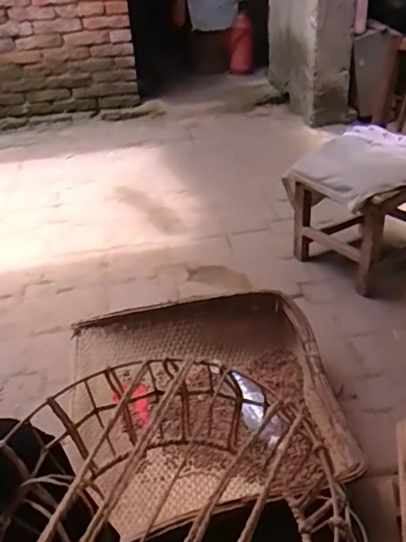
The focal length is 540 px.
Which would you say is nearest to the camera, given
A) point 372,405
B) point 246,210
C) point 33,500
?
point 33,500

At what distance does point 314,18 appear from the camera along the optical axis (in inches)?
103.32

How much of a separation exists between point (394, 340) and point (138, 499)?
0.751 metres

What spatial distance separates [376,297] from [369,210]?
28.3cm

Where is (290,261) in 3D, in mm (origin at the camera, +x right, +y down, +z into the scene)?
(288, -30, 1751)

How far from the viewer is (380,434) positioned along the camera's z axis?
3.696ft

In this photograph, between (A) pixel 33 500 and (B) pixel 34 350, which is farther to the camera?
(B) pixel 34 350

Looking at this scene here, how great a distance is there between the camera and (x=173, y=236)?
6.431 ft

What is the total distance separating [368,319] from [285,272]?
1.146 feet

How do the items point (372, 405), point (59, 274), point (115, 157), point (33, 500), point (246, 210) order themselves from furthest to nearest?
point (115, 157) → point (246, 210) → point (59, 274) → point (372, 405) → point (33, 500)

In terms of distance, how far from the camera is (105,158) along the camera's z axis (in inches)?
108.10

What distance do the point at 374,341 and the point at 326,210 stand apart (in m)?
0.676

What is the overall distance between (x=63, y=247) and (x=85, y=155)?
91.7cm

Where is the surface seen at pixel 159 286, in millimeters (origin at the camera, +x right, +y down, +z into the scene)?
(-138, 51, 1701)

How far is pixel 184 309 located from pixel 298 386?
336 mm

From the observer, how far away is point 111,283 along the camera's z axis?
1723 millimetres

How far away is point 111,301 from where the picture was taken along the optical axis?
5.133ft

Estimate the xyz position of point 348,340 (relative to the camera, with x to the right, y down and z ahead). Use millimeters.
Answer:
(378, 180, 1370)

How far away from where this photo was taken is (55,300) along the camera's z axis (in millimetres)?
1653

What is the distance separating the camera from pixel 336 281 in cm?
162.7

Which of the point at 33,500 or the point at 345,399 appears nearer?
the point at 33,500

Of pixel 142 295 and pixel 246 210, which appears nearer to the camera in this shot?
pixel 142 295

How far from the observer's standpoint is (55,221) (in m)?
2.093
